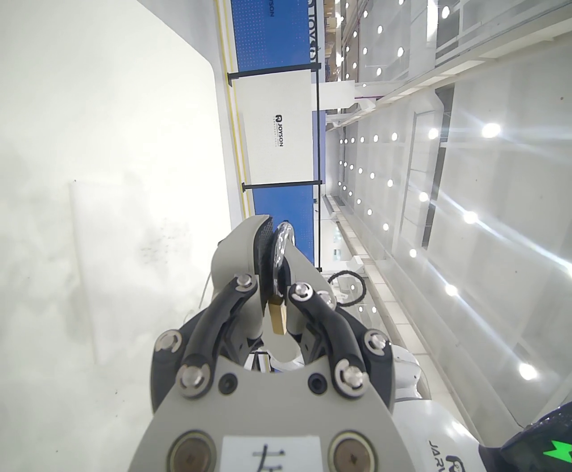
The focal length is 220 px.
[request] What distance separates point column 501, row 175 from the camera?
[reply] Approximately 461 cm.
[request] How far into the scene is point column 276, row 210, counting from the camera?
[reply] Approximately 343 cm.
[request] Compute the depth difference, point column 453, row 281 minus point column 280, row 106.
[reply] Approximately 313 cm.
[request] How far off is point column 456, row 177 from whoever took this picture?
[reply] Approximately 571 cm.
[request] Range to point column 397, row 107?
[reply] Approximately 751 cm.
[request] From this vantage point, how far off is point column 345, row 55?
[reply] Approximately 851 cm.
